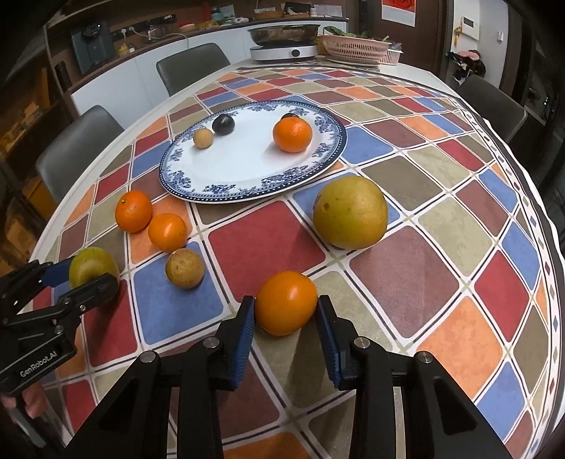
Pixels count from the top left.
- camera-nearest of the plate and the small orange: the small orange
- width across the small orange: 3.1 cm
